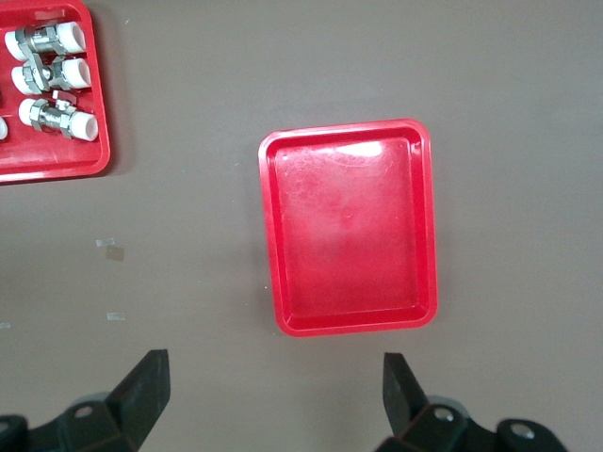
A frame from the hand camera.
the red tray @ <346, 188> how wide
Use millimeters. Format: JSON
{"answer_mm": 260}
